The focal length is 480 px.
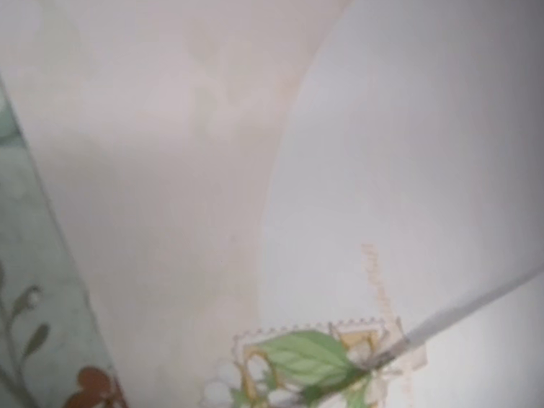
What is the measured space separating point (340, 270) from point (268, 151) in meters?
0.025

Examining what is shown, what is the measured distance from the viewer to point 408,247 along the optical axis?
0.322ft

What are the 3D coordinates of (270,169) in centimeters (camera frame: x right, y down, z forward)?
(0.0, -0.5, 8.9)

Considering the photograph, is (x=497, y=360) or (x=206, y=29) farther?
(x=497, y=360)

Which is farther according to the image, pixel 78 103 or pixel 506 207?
pixel 506 207

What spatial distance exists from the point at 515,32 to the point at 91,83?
0.283 feet

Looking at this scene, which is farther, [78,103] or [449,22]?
[449,22]

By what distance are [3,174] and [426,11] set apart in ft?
0.267

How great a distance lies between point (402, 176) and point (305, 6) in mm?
35

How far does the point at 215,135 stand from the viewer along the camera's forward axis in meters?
0.085

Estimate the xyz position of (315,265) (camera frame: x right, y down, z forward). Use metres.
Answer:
(0.008, 0.011, 0.092)

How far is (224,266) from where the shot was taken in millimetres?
86

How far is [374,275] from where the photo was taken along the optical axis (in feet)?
0.314

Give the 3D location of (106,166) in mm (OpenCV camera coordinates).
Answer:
(-26, -5, 79)

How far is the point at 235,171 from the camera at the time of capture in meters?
0.086

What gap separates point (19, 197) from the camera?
0.244 ft

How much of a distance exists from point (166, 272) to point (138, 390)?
19mm

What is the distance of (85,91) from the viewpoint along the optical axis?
78 mm

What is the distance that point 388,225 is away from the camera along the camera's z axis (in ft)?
0.316

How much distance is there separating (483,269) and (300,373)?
0.047 m

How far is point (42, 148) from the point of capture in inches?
2.98
